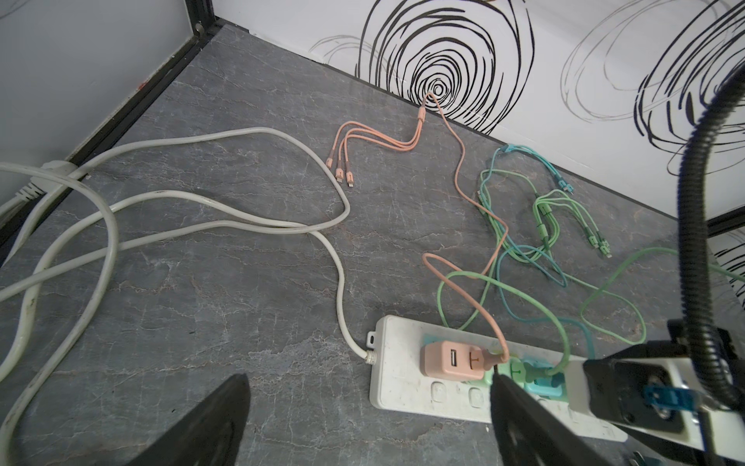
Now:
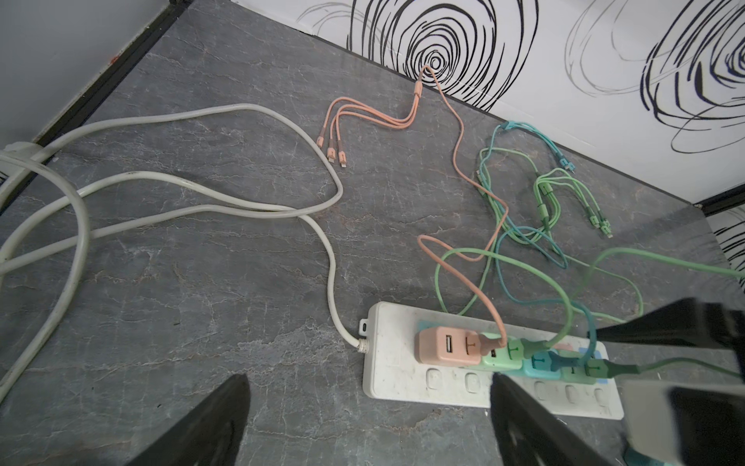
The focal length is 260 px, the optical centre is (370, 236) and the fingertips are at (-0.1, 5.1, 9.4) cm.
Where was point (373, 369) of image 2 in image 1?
[380, 380]
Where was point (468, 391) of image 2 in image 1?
[472, 405]
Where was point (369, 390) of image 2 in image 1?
[376, 400]
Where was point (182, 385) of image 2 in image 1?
[195, 391]
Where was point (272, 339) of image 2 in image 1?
[280, 349]
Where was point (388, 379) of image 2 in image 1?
[394, 390]
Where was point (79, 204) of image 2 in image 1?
[110, 219]
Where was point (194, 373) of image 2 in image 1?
[207, 380]
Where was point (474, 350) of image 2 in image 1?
[478, 364]
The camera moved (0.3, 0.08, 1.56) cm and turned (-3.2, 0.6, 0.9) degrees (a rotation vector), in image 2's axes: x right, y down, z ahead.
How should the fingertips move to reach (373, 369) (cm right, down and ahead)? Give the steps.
In image 1: (380, 380)
Lens distortion: small
With the camera's turn undone = (380, 380) rotated by (3.2, -0.6, -0.9) degrees = (379, 361)
Shift in y = 361 - 369 = -8 px, too small to triangulate
Estimated depth ≈ 23.3 cm
Right of the camera ≈ 0.3 cm
Down from the camera ≈ 11.1 cm
From the fingertips = (right, down, depth) - fingertips = (0.3, 11.1, 23.3) - (-0.1, 5.1, 9.4) = (0.4, 6.0, 13.9) cm
Is that point where the fingertips would close? no
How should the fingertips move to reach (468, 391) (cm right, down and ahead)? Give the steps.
In image 1: (472, 405)
Lens distortion: small
With the camera's turn undone = (472, 405) rotated by (3.2, -0.6, -0.9) degrees = (468, 383)
Shift in y = 383 - 391 = -8 px, too small to triangulate
Estimated depth ≈ 25.1 cm
Right of the camera ≈ 9.5 cm
Down from the camera ≈ 13.9 cm
From the fingertips = (right, down, depth) - fingertips = (9.5, 13.9, 25.1) - (-0.1, 5.1, 9.4) = (9.6, 8.8, 15.7) cm
Is that point where the fingertips would close? no
